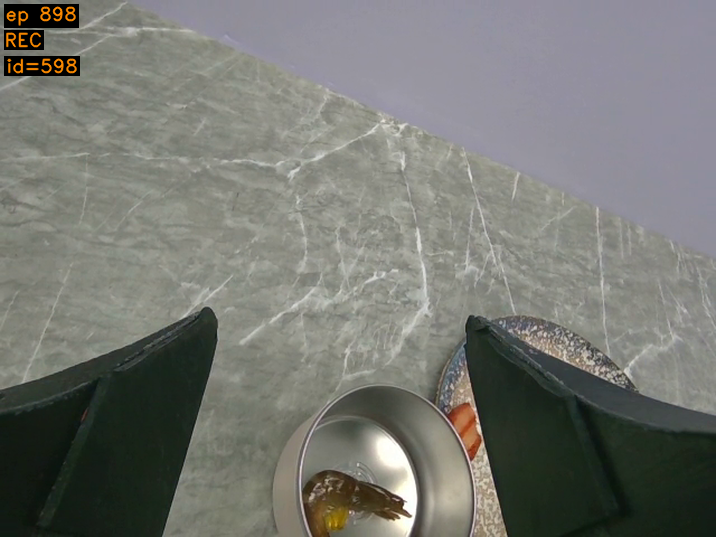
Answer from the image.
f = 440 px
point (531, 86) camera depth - 20.2 inches
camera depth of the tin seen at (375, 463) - 12.2 inches
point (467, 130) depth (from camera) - 22.2 inches
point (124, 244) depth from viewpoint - 12.7 inches
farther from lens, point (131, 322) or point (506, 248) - Point (506, 248)
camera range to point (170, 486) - 4.6 inches
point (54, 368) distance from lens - 10.4 inches
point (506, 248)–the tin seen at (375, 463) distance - 11.9 inches
